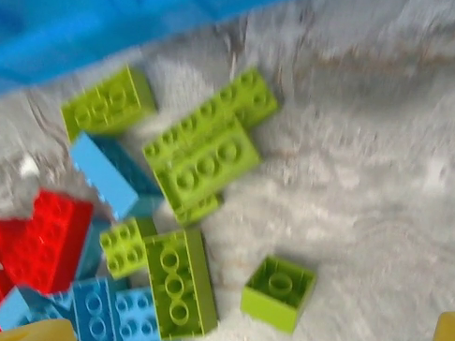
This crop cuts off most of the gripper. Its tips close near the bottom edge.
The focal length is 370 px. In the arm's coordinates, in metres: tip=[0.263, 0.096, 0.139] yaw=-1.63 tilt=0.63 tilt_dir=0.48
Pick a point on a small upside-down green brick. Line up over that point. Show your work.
Small upside-down green brick: at (278, 292)
Where the gripper would land: (331, 272)
Offset right in the image ≈ -0.026 m
Offset up in the image ≈ -0.009 m
Image right, in the arm's axes = (cos(yaw), sin(yaw)) = (cos(-1.63), sin(-1.63)) = (-0.059, -0.998)
Image up, in the arm's axes = (-sin(yaw), cos(yaw)) = (0.998, -0.059)
Move = offset right * image right + offset up * image up = -0.026 * (-0.059, -0.998) + (-0.009) * (0.998, -0.059) = (-0.007, 0.026) m
Target = tip + move = (0.263, 0.096) + (-0.007, 0.026) = (0.256, 0.122) m
Distance to move = sqrt((-0.007)^2 + 0.026^2) = 0.027 m
Lined up to begin with (within 0.02 m)? 0.027 >= 0.02, so no
